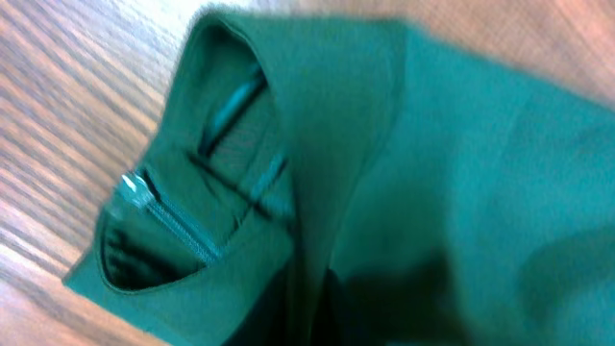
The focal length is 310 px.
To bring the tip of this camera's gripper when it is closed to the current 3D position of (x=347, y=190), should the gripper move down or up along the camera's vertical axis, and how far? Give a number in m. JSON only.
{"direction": "up", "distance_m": 0.026}

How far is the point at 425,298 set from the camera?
0.158m

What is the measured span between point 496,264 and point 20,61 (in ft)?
0.715

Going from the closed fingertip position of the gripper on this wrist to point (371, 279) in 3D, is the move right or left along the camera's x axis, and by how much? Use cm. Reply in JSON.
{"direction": "right", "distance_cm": 3.1}

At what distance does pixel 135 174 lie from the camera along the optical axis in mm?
126

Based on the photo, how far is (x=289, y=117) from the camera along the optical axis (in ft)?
0.396

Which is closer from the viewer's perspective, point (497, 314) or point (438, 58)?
point (438, 58)

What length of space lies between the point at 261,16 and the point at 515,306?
181mm

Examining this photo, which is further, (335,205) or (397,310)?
(397,310)

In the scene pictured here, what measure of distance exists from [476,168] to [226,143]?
0.352 feet

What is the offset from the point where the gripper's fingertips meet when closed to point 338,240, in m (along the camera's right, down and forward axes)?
(0.015, -0.004, 0.044)

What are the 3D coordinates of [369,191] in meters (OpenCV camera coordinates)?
(0.027, 0.008, 0.136)

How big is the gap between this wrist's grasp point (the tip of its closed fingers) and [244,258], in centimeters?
4.8

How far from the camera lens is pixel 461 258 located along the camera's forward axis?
0.148 metres

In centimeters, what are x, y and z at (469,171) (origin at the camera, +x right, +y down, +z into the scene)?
(7.1, -0.1, 13.6)

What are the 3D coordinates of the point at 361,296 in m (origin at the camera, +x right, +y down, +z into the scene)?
(0.026, 0.060, 0.153)

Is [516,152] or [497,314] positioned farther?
[497,314]

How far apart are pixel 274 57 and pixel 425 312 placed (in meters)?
0.145

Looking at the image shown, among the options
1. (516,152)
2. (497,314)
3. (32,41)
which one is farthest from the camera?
(497,314)

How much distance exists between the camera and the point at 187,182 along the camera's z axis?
127 millimetres

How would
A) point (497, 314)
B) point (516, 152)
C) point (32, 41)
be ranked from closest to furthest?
point (32, 41), point (516, 152), point (497, 314)

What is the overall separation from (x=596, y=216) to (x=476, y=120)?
0.083 meters

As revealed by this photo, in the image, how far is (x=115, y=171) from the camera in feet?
0.418

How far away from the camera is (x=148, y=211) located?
5.10 inches

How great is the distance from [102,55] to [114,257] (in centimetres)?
8.3

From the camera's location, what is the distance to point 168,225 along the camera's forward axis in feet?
0.431

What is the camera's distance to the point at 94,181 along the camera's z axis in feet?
0.420
